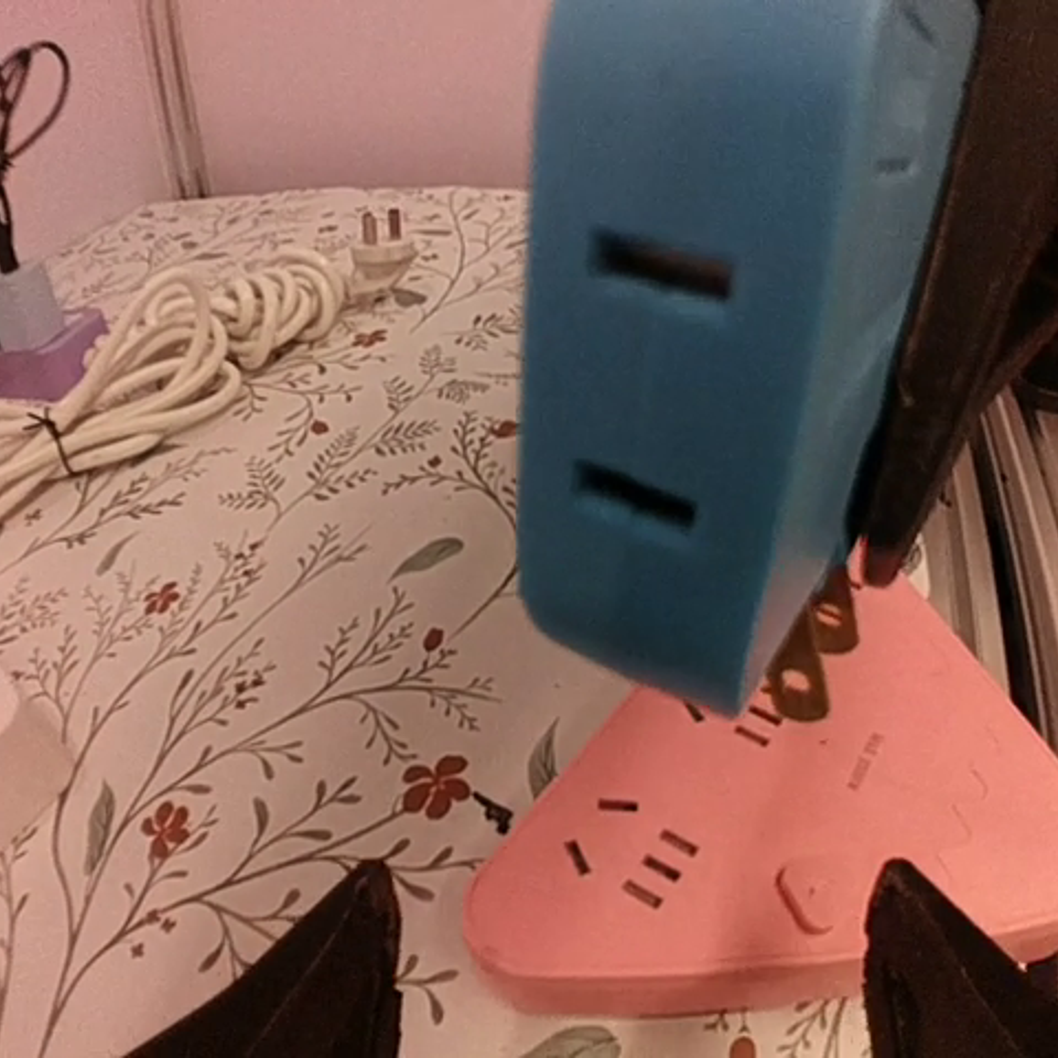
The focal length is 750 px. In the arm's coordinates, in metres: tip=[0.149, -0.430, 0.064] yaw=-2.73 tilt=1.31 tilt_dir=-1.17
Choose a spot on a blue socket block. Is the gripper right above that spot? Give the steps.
Blue socket block: pixel (739, 164)
Spot straight below the gripper: (634, 907)
Offset right in the image ≈ 0.002 m
Offset up in the image ≈ -0.004 m
Image right, in the arm's axes = (cos(yaw), sin(yaw)) = (cos(-2.73), sin(-2.73)) = (-0.916, -0.400)
Image up, in the arm's axes = (-sin(yaw), cos(yaw)) = (0.400, -0.916)
Move = offset right × image right + offset up × image up = 0.002 × (-0.916, -0.400) + (-0.004) × (0.400, -0.916) = (-0.003, 0.003) m
Goal = tip + move = (0.149, -0.430) + (-0.003, 0.003) = (0.146, -0.427) m
Distance to move = √((-0.003)² + 0.003²) = 0.004 m
Lined up (within 0.02 m)? 0.004 < 0.02, so yes
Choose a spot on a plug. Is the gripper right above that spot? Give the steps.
Plug: pixel (382, 263)
Spot straight below the gripper: (634, 907)
Offset right in the image ≈ -0.130 m
Offset up in the image ≈ 0.327 m
Image right, in the arm's axes = (cos(yaw), sin(yaw)) = (cos(-2.73), sin(-2.73)) = (-0.916, -0.400)
Image up, in the arm's axes = (-sin(yaw), cos(yaw)) = (0.400, -0.916)
Move = offset right × image right + offset up × image up = -0.130 × (-0.916, -0.400) + 0.327 × (0.400, -0.916) = (0.250, -0.248) m
Goal = tip + move = (0.149, -0.430) + (0.250, -0.248) = (0.399, -0.678) m
Distance to move = √(0.250² + (-0.248)²) = 0.352 m
Lined up (within 0.02 m)? 0.352 ≥ 0.02, so no
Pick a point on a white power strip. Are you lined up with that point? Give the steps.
White power strip: pixel (1, 754)
Spot straight below the gripper: (634, 907)
Offset right in the image ≈ -0.160 m
Offset up in the image ≈ 0.031 m
Image right, in the arm's axes = (cos(yaw), sin(yaw)) = (cos(-2.73), sin(-2.73)) = (-0.916, -0.400)
Image up, in the arm's axes = (-sin(yaw), cos(yaw)) = (0.400, -0.916)
Move = offset right × image right + offset up × image up = -0.160 × (-0.916, -0.400) + 0.031 × (0.400, -0.916) = (0.159, 0.036) m
Goal = tip + move = (0.149, -0.430) + (0.159, 0.036) = (0.308, -0.394) m
Distance to move = √(0.159² + 0.036²) = 0.163 m
Lined up (within 0.02 m)? 0.163 ≥ 0.02, so no
